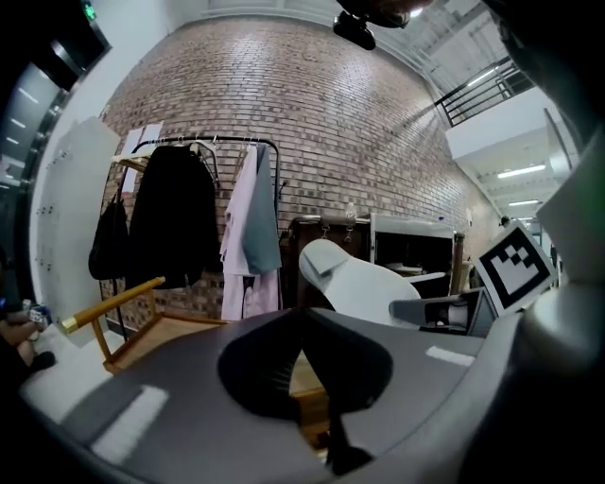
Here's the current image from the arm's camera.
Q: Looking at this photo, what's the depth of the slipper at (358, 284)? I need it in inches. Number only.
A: 8.9
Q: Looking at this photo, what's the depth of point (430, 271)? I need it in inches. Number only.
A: 29.0
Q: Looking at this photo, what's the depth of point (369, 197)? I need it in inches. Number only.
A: 44.0
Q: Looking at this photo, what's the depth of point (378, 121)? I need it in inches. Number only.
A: 46.8
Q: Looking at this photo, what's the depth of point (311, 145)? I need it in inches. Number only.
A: 39.5
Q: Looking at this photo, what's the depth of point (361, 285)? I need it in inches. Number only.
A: 8.7
